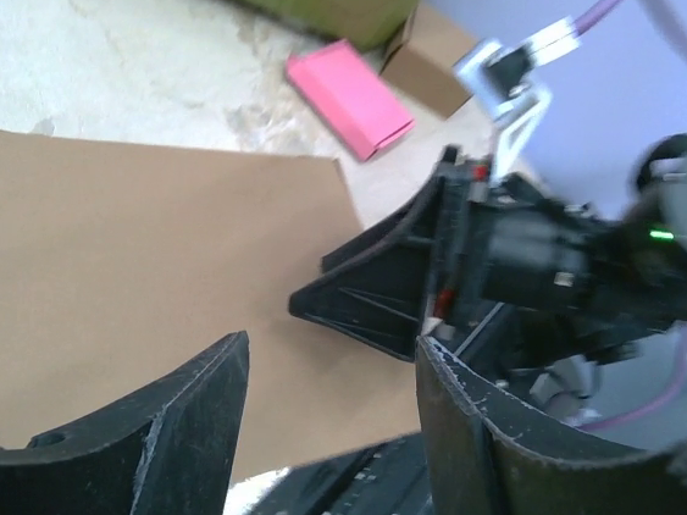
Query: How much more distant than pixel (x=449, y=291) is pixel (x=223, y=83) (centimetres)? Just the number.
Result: 23.3
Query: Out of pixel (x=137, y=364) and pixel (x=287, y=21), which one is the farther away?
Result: pixel (x=287, y=21)
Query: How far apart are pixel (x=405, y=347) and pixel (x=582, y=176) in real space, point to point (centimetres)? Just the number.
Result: 57.4
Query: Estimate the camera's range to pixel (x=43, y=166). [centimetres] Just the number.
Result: 30.5
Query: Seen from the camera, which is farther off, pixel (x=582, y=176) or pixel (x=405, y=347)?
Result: pixel (x=582, y=176)
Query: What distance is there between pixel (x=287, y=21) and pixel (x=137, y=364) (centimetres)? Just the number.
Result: 44.6
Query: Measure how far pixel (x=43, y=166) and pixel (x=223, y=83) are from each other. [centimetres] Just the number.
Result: 22.4
